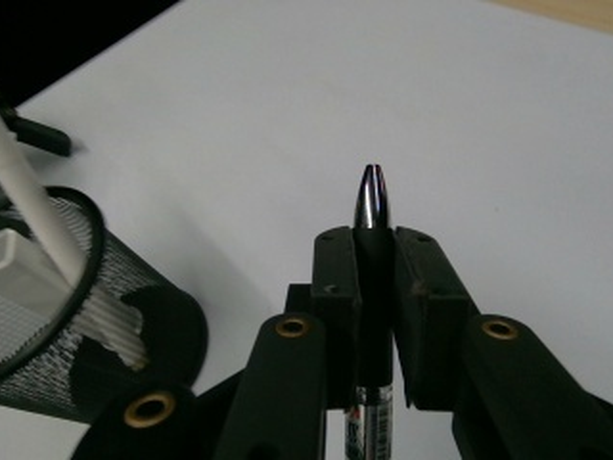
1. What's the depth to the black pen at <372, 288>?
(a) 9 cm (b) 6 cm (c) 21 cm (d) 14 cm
a
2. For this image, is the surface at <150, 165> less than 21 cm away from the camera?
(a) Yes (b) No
b
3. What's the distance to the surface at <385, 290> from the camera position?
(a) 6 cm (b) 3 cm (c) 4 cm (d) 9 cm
d
